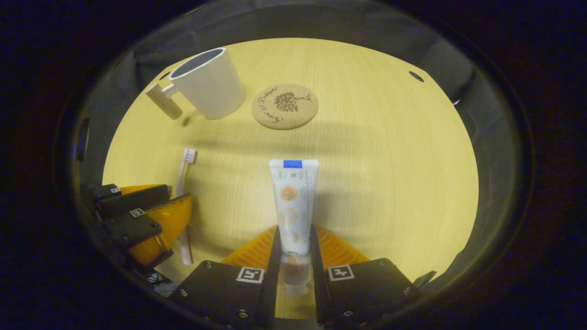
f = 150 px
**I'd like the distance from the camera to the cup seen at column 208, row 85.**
around 12.0 centimetres

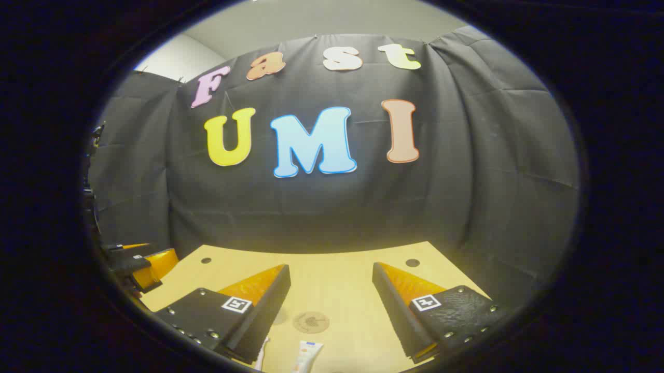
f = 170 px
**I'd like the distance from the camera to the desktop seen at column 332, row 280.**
around 48.7 centimetres

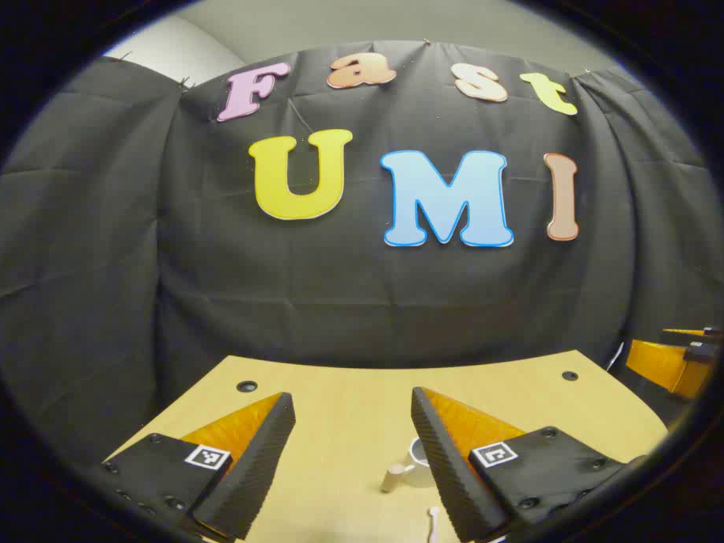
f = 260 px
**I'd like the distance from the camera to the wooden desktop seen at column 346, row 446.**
around 40.7 centimetres

